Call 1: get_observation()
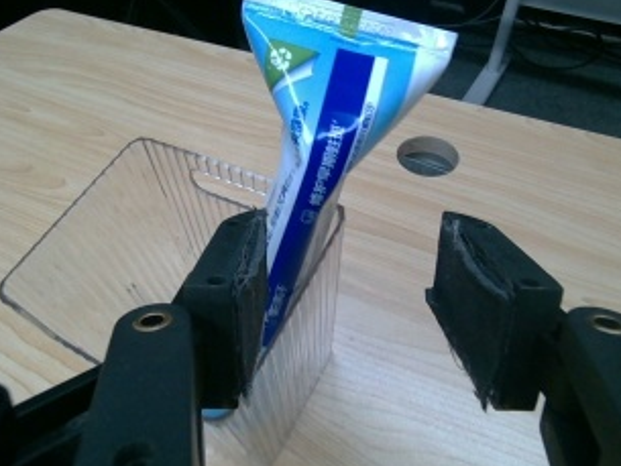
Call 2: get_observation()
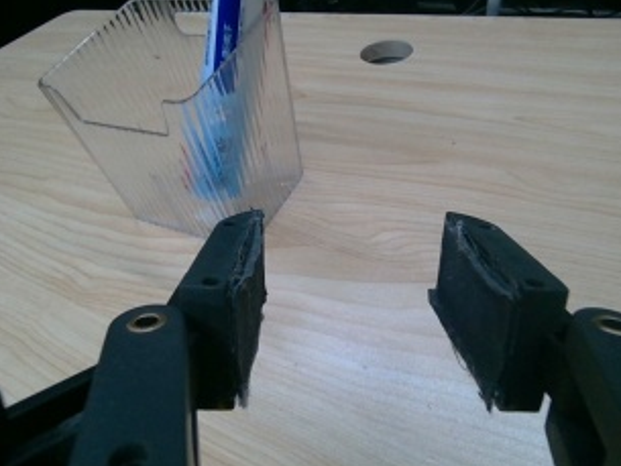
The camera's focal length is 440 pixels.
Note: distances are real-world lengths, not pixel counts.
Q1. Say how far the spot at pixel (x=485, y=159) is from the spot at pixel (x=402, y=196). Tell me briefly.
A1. Looks like 6.4 centimetres.

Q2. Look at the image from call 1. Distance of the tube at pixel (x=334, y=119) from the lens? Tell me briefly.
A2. I'd say 12.3 centimetres.

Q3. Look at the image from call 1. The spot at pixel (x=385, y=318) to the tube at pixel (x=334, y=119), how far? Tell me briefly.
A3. About 17.2 centimetres, straight-line.

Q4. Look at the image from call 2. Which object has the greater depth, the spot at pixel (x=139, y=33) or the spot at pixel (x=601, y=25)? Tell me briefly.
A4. The spot at pixel (x=601, y=25) is further away.

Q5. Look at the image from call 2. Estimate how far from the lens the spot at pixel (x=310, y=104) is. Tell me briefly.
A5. The spot at pixel (x=310, y=104) sits about 37.5 centimetres away.

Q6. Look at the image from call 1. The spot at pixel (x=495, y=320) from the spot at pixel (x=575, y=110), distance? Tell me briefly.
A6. Estimated: 157.8 centimetres.

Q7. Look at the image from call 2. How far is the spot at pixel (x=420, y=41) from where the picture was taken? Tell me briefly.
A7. The camera is 42.3 centimetres from the spot at pixel (x=420, y=41).

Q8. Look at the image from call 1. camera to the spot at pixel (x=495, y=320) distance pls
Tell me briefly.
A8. That's 7.5 centimetres.

